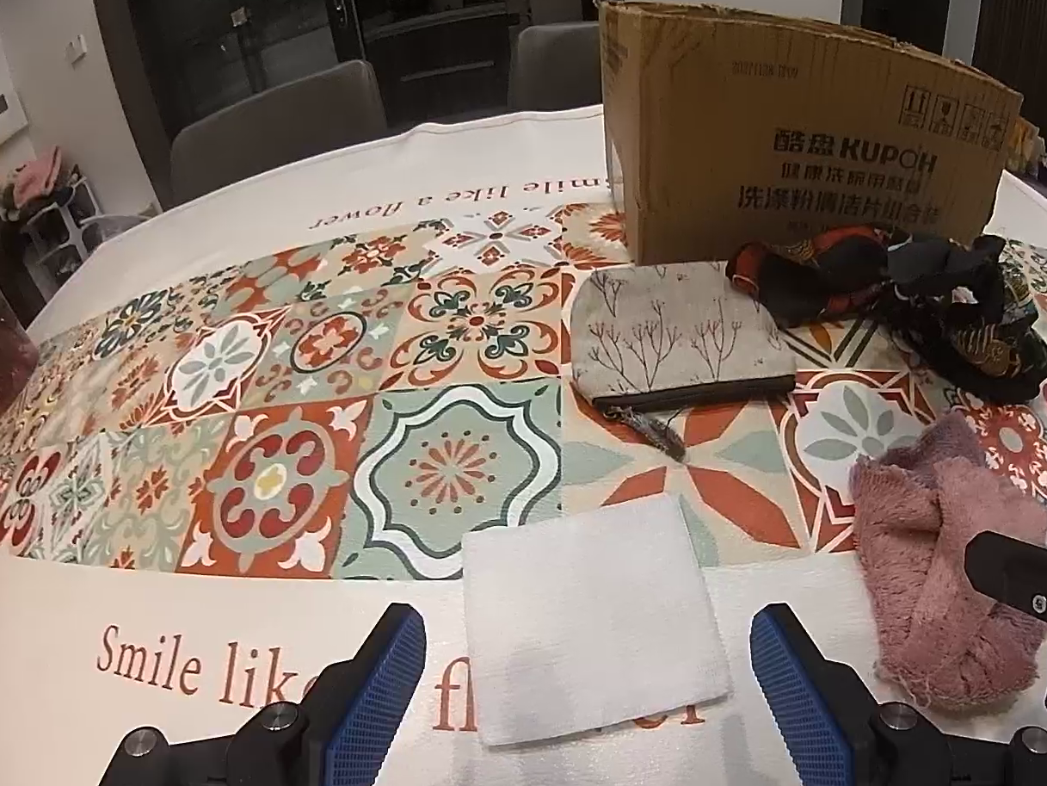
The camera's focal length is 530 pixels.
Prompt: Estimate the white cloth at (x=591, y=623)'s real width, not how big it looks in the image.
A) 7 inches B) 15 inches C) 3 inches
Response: C) 3 inches

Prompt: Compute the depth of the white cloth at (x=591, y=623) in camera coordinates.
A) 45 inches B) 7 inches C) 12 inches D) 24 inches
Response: B) 7 inches

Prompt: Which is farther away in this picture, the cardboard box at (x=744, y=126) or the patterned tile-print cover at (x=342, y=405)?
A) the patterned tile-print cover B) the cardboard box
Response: A) the patterned tile-print cover

